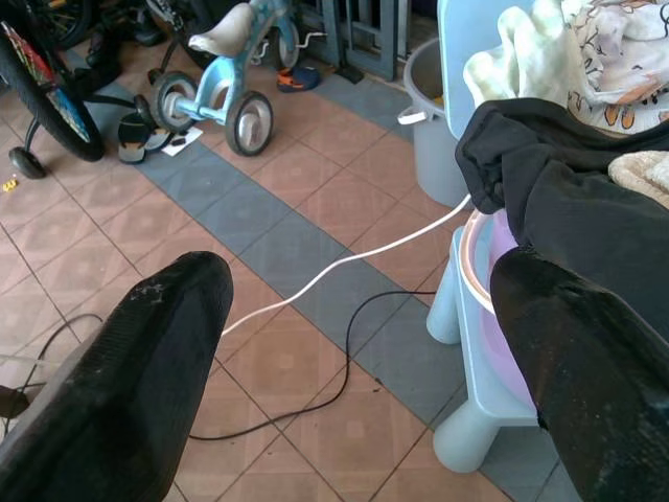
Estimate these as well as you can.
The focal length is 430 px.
### Identify whichever of the grey bucket located at (433, 124) and point (163, 127) lies farther from the camera.
Point (163, 127) is more distant.

### depth of point (201, 185)
[millimeters]
I'd say 1154mm.

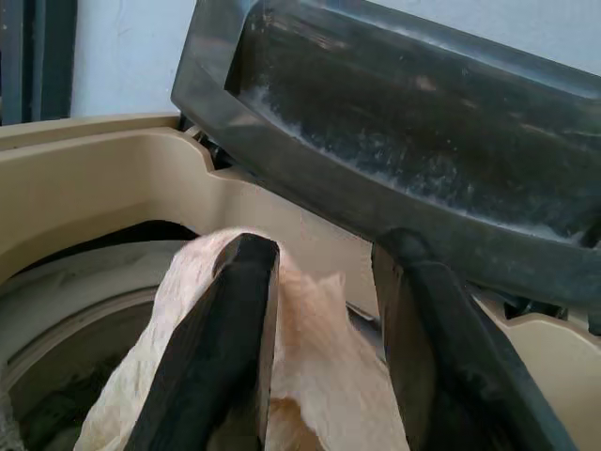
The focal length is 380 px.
### Identify whichever of the dark lid located at (423, 122) and point (240, 170) lies farther from the camera.
Point (240, 170) is more distant.

### depth of point (405, 62)
[millimeters]
I'd say 302mm.

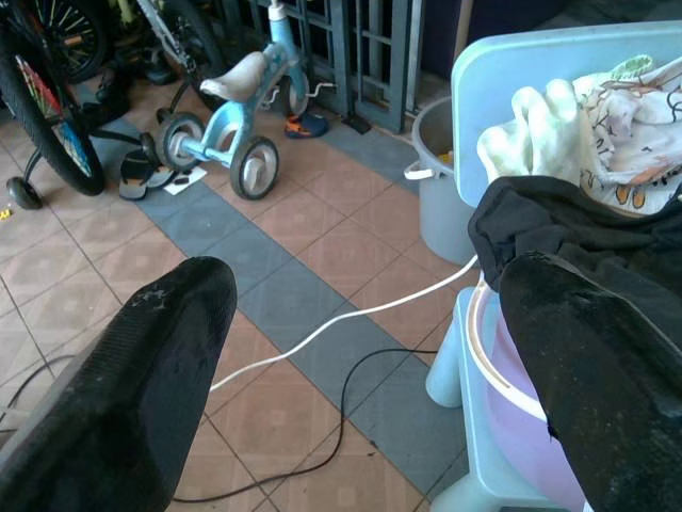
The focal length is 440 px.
### Identify whichever of point (176, 130) and point (606, 77) lies farther from the camera.
Point (176, 130) is more distant.

### depth of point (375, 225)
[millimeters]
I'd say 1127mm.

